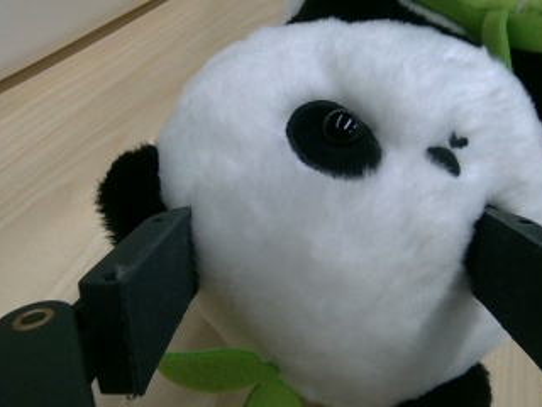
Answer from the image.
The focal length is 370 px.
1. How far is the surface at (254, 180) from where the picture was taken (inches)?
3.3
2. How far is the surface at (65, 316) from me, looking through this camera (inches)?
2.5
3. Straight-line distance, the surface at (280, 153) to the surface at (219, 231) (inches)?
1.0
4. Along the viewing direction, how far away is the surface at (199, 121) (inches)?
3.5
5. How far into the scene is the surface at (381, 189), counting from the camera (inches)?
3.3
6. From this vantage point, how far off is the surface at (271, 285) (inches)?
3.2
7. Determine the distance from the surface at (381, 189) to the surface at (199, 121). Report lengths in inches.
1.8
